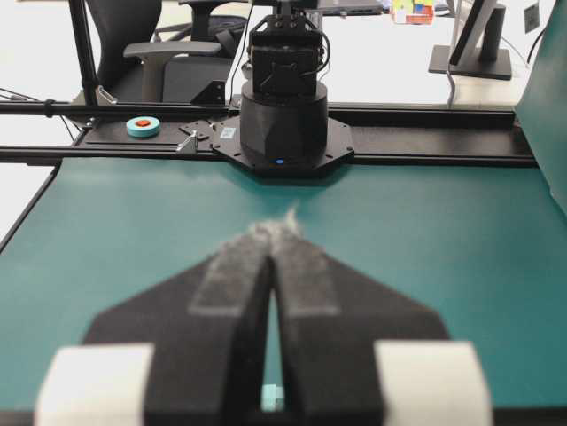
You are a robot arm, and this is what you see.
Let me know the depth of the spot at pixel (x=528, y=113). 73.9 cm
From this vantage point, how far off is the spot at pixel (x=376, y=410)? 7.7 cm
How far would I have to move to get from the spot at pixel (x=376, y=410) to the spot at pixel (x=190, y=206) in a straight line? 59.6 cm
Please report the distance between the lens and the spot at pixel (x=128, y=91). 137.4 cm
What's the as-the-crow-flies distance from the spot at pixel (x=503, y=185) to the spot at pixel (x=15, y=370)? 58.2 cm
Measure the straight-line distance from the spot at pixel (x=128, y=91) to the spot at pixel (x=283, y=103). 81.0 cm
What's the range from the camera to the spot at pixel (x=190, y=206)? 66.0 cm
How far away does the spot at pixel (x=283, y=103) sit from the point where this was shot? 67.2 cm
